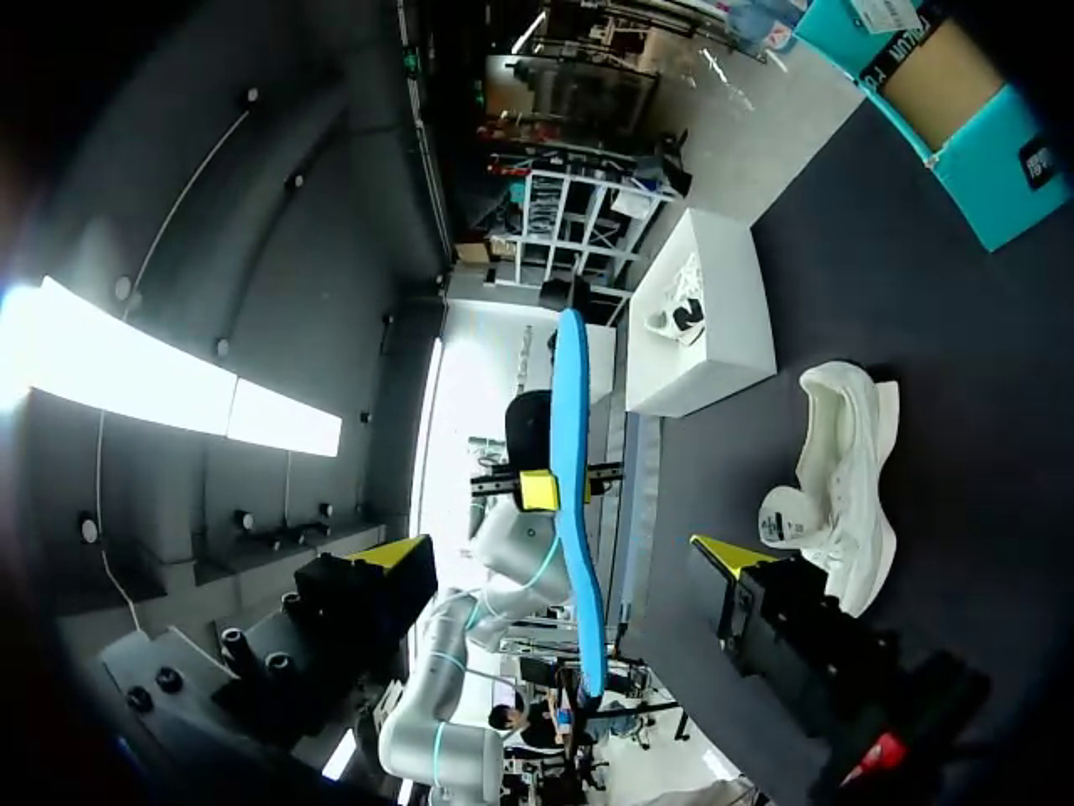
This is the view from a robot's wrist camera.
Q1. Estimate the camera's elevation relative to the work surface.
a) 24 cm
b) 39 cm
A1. b)

